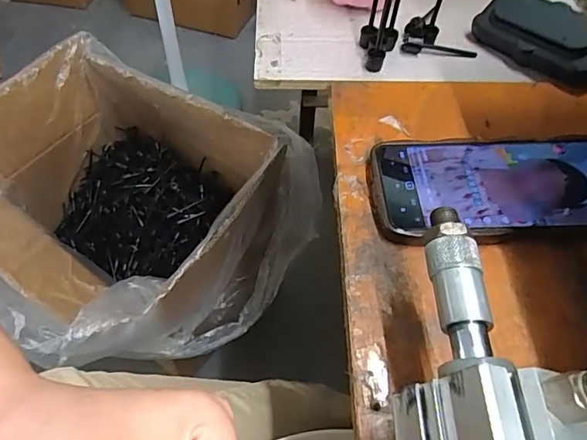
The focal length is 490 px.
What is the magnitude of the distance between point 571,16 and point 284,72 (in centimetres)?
23.1

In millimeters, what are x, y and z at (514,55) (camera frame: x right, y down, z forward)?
(182, -138, 413)

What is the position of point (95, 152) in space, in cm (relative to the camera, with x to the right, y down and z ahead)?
(-42.2, -14.4, 99.2)

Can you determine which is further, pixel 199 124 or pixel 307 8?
pixel 199 124

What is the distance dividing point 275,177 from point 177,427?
56.6 cm

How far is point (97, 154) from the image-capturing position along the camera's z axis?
3.273ft

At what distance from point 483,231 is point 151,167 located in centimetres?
76.5

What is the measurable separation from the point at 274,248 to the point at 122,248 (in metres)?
0.359

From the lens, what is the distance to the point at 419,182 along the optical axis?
1.086ft

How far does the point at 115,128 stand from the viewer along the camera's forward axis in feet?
3.273

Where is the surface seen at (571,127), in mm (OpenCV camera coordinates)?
(202, -69, 371)

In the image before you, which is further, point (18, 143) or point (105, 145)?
point (105, 145)

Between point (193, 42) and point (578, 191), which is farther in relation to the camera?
point (193, 42)

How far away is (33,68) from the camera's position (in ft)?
2.584

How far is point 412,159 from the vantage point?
0.342 m

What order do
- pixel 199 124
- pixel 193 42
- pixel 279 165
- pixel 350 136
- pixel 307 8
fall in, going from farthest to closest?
pixel 193 42, pixel 199 124, pixel 279 165, pixel 307 8, pixel 350 136

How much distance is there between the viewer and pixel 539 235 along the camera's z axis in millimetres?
316

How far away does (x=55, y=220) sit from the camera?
98.3 cm

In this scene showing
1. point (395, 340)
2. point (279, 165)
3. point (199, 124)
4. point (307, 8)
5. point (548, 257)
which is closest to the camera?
point (395, 340)

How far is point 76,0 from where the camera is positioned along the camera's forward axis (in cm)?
168.0

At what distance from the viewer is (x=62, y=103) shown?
878mm

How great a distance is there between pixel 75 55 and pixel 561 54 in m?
0.776

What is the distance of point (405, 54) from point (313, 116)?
93.7 cm
